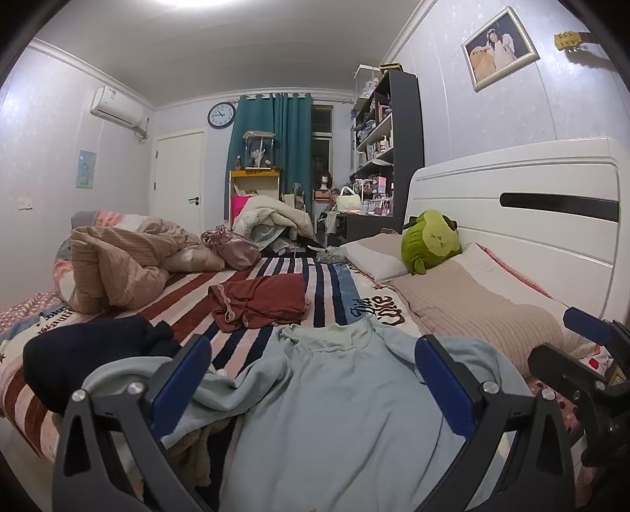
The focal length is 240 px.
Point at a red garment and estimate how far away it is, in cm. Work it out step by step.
Location: (259, 303)
Edges: (210, 309), (305, 295)
Apparent size = √((305 - 210)² + (309 - 295)²) = 96 px
Real size ≈ 28.1 cm
Distance = focal length × real size / apparent size = 240 × 28.1 / 96 = 70.2 cm
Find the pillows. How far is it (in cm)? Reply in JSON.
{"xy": [472, 307], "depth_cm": 50.0}
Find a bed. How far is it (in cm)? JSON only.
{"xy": [323, 283], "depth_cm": 102.0}
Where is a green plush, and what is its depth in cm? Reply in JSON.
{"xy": [430, 240], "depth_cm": 83.8}
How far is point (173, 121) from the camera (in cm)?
268.5
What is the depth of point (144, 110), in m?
2.301
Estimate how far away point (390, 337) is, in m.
0.525
